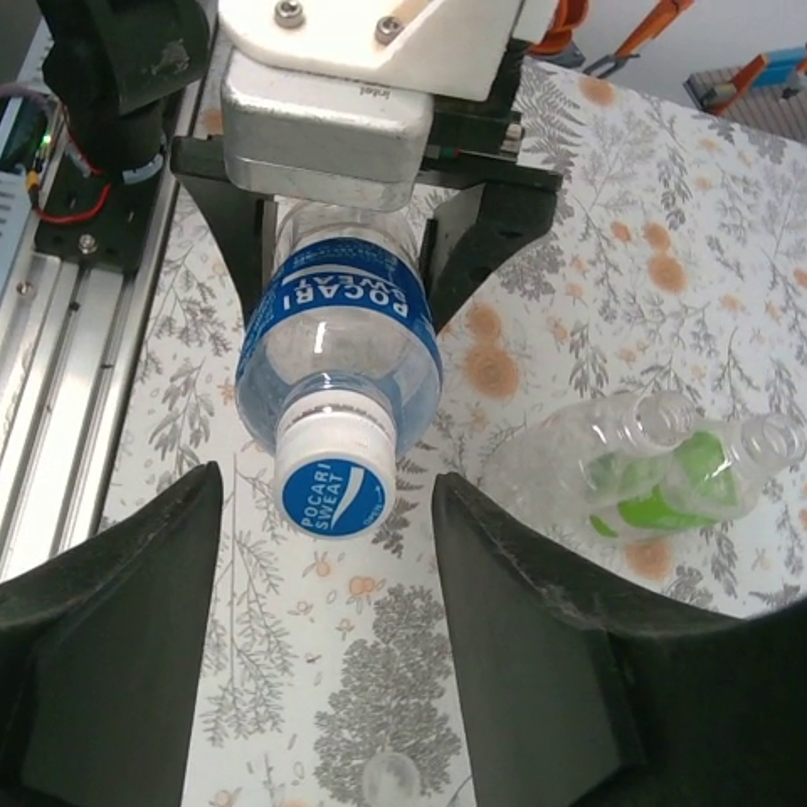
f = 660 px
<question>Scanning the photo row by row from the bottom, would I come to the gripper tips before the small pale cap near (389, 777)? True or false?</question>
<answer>false</answer>
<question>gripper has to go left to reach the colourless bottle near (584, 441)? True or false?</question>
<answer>false</answer>
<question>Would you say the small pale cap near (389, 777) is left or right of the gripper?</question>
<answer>right</answer>
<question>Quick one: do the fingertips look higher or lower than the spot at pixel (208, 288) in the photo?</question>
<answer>lower</answer>
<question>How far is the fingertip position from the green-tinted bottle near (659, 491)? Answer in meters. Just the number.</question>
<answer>0.310</answer>
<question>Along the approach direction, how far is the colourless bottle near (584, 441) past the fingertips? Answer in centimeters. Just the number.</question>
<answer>13.8</answer>
